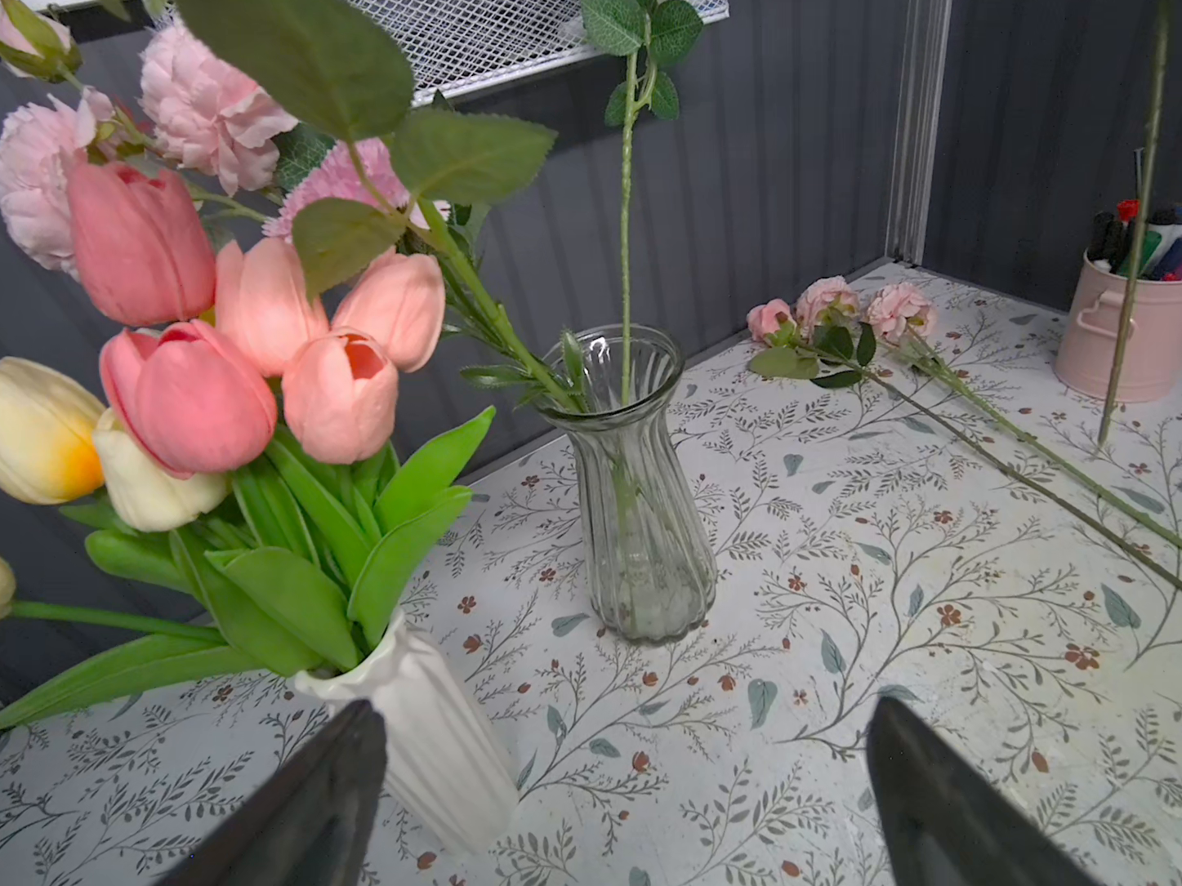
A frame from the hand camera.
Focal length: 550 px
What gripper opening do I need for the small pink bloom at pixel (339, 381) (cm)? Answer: I'd put it at 3.6 centimetres.
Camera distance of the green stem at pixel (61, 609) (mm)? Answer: I'd say 183 millimetres.
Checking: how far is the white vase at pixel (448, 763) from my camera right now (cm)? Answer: Around 28.7 centimetres.
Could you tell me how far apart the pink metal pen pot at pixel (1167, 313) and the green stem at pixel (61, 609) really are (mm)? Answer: Estimated: 719 millimetres.
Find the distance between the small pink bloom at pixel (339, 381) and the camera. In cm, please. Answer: About 16.8 centimetres.
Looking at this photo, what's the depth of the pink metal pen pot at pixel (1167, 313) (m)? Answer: Roughly 0.461 metres from the viewpoint.
